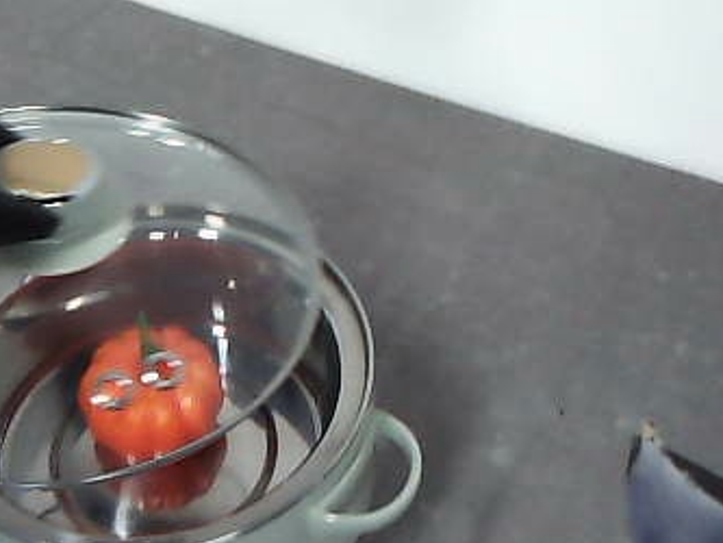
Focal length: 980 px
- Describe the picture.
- A small orange pumpkin sits inside a pot with a pale green handle, seen through a glass lid resting askew on top, on a grey surface.
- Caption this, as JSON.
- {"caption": "Orange pumpkin in a pot under a tilted glass lid"}
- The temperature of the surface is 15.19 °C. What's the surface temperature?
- 15.19 °C
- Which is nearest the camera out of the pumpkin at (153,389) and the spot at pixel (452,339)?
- The pumpkin at (153,389)
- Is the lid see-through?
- Yes, the lid is see-through.
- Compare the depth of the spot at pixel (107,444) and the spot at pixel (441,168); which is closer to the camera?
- The spot at pixel (107,444)
